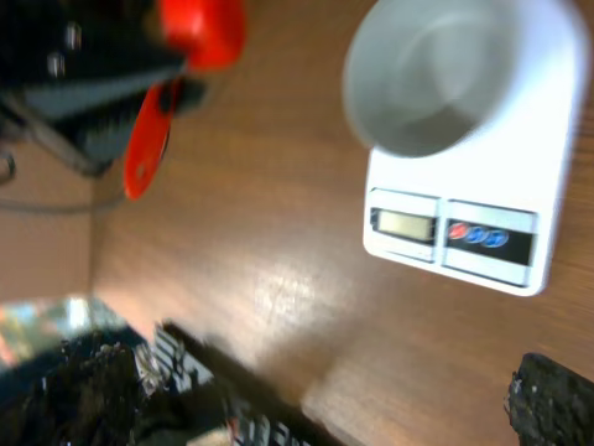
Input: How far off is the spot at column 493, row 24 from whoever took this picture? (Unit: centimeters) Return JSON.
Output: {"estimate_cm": 25.5}
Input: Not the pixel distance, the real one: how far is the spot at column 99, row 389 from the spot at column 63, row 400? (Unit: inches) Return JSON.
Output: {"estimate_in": 0.4}
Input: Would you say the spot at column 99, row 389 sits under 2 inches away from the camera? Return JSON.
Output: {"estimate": false}
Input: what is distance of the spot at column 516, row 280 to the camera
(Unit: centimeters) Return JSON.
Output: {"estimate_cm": 27.6}
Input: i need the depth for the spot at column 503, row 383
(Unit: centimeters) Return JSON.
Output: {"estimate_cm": 30.0}
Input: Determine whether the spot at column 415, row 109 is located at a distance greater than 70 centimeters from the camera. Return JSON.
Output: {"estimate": false}
